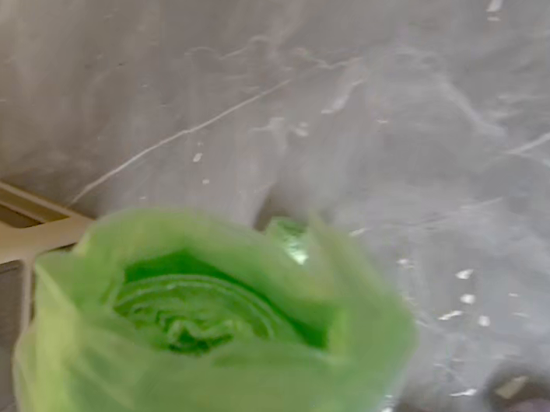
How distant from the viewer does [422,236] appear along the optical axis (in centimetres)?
32.3

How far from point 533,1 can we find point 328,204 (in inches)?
5.27

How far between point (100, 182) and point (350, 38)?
0.211 meters

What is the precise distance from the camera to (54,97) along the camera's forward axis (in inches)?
16.40

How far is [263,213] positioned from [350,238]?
0.189 feet

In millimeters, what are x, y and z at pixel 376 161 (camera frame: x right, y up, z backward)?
(54, 23, -326)

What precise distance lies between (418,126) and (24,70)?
1.045 ft

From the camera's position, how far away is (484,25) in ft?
0.981

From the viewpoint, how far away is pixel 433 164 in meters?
0.316

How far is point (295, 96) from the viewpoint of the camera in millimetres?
340

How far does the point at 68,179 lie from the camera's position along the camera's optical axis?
1.387 feet

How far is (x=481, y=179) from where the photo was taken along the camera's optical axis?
0.308 meters

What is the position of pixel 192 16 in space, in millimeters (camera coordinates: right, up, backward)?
(-58, 118, -359)

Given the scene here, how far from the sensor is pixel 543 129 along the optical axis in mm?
296

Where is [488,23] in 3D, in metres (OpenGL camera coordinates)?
(0.099, 0.083, -0.299)

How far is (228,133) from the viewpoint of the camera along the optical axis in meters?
0.359
